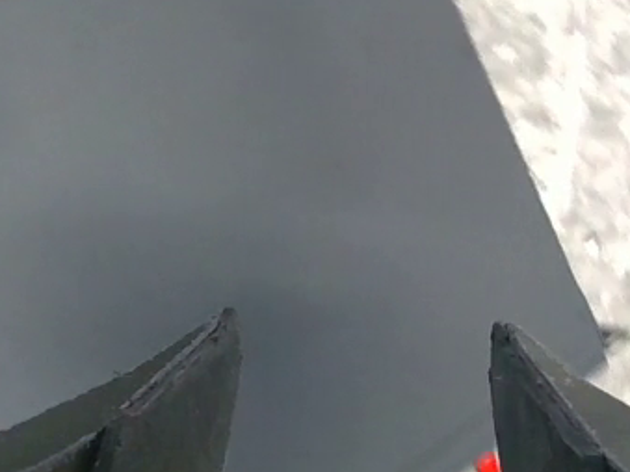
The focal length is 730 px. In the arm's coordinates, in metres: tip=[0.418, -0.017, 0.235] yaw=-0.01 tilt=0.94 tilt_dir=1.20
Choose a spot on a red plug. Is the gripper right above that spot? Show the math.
Red plug: at (484, 471)
Spot straight below the gripper: (204, 278)
Gap right in the image ~ 0.162 m
Gap up in the image ~ -0.115 m
Image right, in the arm's axes = (cos(yaw), sin(yaw)) = (cos(-0.01), sin(-0.01)) = (1.000, -0.010)
Image up, in the arm's axes = (-sin(yaw), cos(yaw)) = (0.010, 1.000)
Move = gap right * image right + gap up * image up = 0.162 * (1.000, -0.010) + (-0.115) * (0.010, 1.000) = (0.161, -0.117) m
Target = tip + move = (0.418, -0.017) + (0.161, -0.117) = (0.579, -0.134) m
Length of the move = sqrt(0.161**2 + (-0.117)**2) = 0.199 m
Lined up (within 0.02 m)? 0.199 >= 0.02, so no
